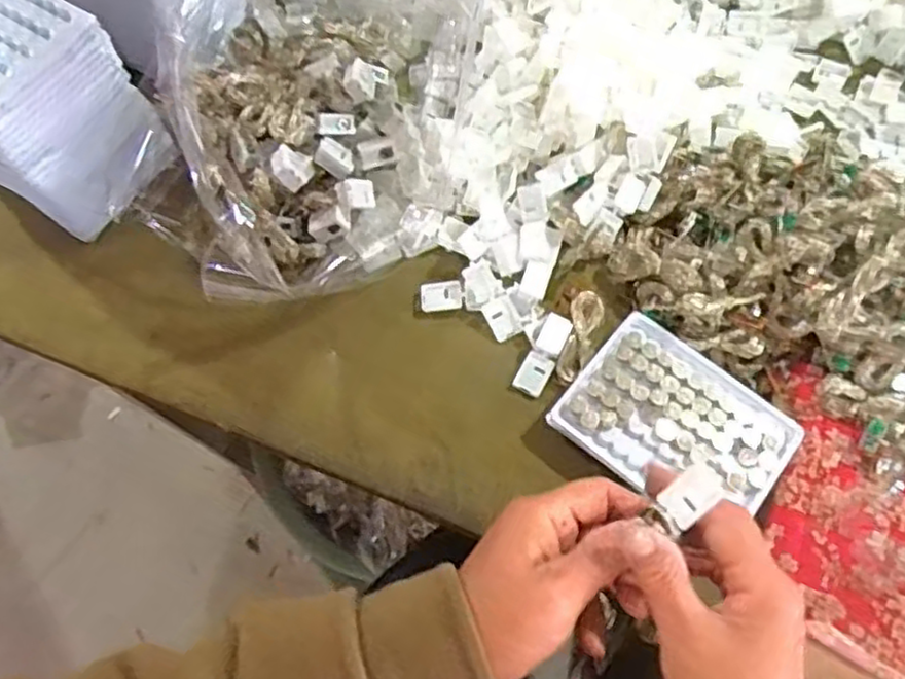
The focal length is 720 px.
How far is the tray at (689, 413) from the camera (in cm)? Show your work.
Endpoints: (585, 365), (768, 495)
True size ~ 13.8 cm
Size in the image = sqrt((768 - 585)**2 + (495 - 365)**2) = 224 px
Depth = focal length * true size / size in the image = 720 * 13.8 / 224 = 44.4 cm
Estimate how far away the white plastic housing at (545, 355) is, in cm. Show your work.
Endpoints: (561, 315), (524, 395)
True size ~ 5.7 cm
Size in the image = sqrt((561 - 524)**2 + (395 - 315)**2) = 88 px
Depth = focal length * true size / size in the image = 720 * 5.7 / 88 = 46.6 cm
